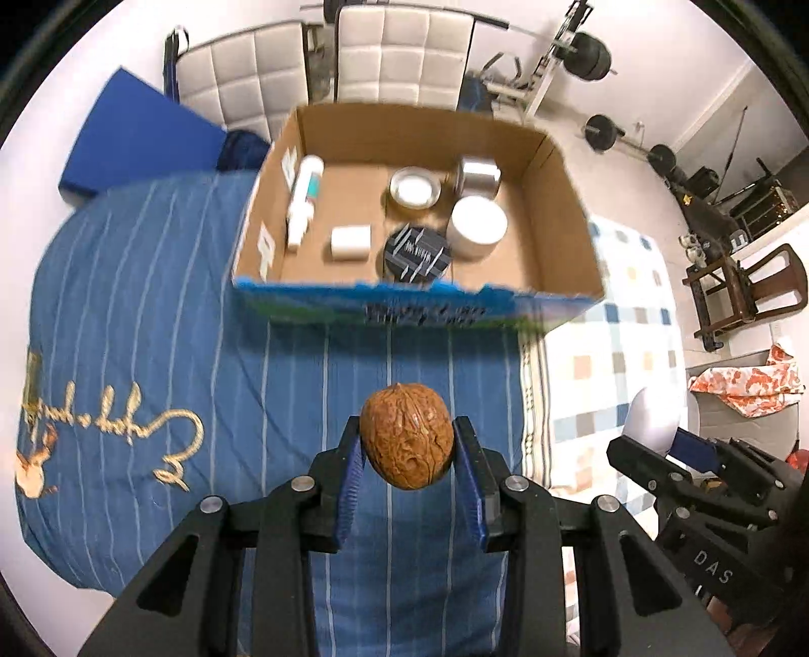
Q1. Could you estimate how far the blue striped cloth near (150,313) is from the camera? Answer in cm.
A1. 29.5 centimeters

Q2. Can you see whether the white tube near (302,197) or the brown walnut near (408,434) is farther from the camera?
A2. the white tube

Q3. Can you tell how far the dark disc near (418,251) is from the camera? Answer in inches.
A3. 13.0 inches

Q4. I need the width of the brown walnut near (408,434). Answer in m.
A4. 0.032 meters

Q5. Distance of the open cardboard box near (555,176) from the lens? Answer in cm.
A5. 30.9 centimeters

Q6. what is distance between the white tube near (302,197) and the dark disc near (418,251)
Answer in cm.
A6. 15.5 centimeters

